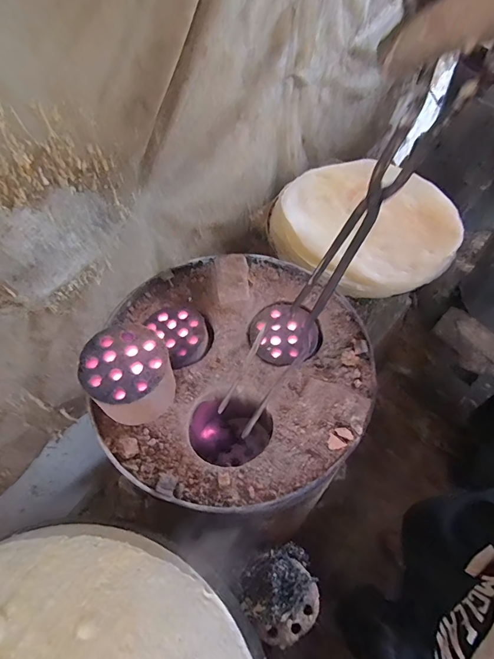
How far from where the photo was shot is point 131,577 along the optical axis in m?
0.374

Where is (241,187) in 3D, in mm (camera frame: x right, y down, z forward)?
(-12, -335, 911)

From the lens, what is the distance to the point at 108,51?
1.618 feet

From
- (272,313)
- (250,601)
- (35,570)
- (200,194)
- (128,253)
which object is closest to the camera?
(35,570)

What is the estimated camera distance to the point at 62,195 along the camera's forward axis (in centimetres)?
56.2

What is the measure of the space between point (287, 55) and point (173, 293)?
0.567 m

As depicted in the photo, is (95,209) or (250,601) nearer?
(250,601)

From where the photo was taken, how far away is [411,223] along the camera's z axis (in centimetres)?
78.4

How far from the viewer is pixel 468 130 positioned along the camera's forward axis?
1010mm

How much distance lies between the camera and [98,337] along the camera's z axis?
1.516ft

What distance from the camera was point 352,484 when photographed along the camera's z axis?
117.2 cm

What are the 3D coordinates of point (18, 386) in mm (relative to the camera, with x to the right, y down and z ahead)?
(-391, 98, 661)

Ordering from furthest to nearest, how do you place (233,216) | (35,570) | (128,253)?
(233,216) → (128,253) → (35,570)

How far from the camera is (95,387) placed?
0.423m

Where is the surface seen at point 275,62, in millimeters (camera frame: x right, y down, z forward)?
(55, -528, 763)

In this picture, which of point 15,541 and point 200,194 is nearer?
point 15,541

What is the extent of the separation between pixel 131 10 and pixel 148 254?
0.375m

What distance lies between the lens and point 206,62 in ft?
2.043

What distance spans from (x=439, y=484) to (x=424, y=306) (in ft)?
1.911

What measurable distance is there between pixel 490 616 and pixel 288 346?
1.154 feet

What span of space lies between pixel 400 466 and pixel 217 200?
96.5 cm

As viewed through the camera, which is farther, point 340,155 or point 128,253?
point 340,155

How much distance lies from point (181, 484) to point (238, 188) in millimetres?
685
